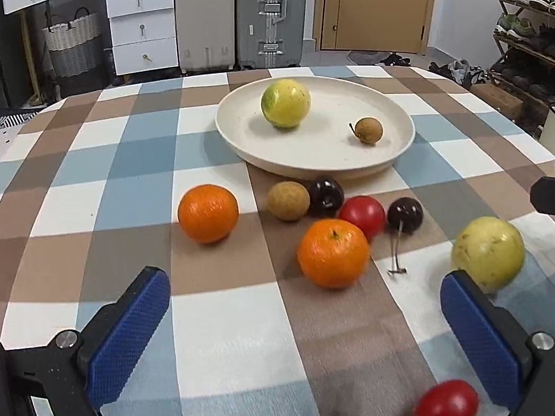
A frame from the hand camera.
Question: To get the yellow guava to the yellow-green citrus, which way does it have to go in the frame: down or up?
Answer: Up.

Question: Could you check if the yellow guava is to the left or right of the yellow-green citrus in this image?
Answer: Right.

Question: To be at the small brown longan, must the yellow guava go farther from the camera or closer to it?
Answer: Farther.

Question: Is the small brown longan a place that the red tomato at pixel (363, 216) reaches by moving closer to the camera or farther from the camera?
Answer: Farther.

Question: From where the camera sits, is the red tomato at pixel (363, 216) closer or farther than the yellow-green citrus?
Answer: Closer.

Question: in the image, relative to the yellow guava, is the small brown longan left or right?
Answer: Left.

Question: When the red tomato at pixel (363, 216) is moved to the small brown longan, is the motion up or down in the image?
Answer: Up.

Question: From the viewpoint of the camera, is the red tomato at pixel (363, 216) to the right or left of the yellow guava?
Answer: Left.

